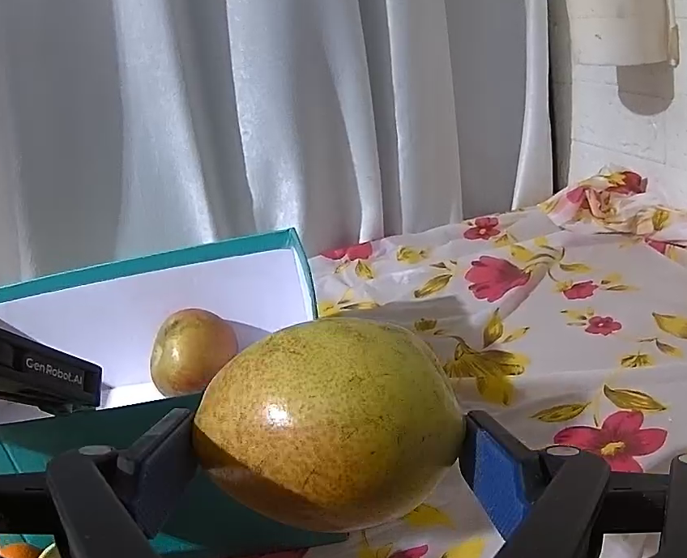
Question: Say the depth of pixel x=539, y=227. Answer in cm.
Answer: 63.9

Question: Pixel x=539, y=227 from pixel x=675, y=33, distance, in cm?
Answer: 25.9

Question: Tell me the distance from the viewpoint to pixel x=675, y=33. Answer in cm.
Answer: 48.7

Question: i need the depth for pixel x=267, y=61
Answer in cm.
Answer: 55.3

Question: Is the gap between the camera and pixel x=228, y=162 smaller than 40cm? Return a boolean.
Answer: false

